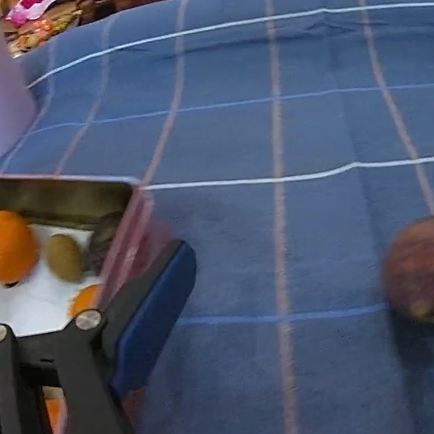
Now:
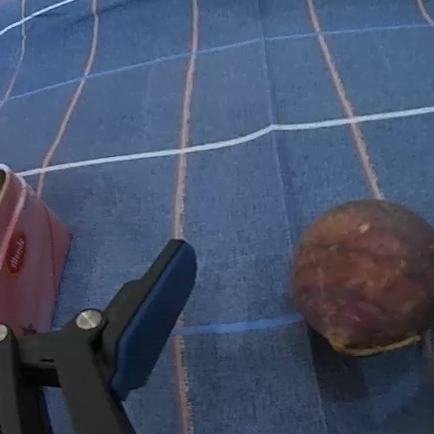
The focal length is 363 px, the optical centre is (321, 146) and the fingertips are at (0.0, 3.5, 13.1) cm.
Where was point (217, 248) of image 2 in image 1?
[314, 254]
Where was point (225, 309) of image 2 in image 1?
[323, 300]
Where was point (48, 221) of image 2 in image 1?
[161, 230]
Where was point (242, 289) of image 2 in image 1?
[336, 286]
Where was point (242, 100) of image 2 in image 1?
[326, 141]
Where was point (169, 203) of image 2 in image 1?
[270, 220]
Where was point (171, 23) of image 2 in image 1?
[254, 69]
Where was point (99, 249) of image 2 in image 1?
[207, 255]
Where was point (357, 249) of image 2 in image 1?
out of view
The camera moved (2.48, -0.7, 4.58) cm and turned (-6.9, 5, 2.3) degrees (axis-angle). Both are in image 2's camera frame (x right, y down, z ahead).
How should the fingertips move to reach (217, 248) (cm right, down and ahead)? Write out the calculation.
Same point in image 1: (314, 254)
Lens distortion: too large to triangulate
Estimated depth ≈ 13.9 cm
Right of the camera ≈ -4.2 cm
Down from the camera ≈ 4.1 cm
From the fingertips = (right, down, depth) − fingertips = (-4.2, 4.1, 13.9) − (0.0, 3.5, 13.1) = (-4.2, 0.6, 0.8) cm
Would closing now pinch that exact spot? maybe
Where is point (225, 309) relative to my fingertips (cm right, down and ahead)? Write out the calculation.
Same point in image 1: (323, 300)
Lens distortion: too large to triangulate
Estimated depth ≈ 12.2 cm
Right of the camera ≈ -3.6 cm
Down from the camera ≈ 6.0 cm
From the fingertips = (right, down, depth) − fingertips = (-3.6, 6.0, 12.2) − (0.0, 3.5, 13.1) = (-3.6, 2.5, -0.9) cm
Would closing now pinch that exact spot? no
